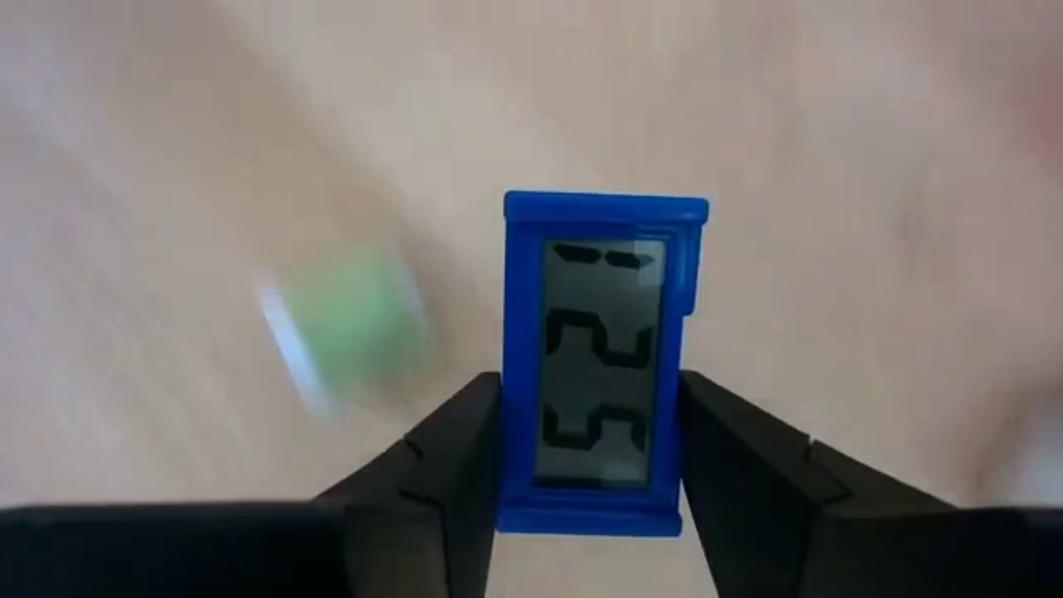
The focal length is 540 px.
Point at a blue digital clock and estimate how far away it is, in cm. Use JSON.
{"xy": [603, 249], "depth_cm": 9.2}
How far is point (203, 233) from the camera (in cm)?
17.9
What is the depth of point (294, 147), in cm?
17.8
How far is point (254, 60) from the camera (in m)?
0.18
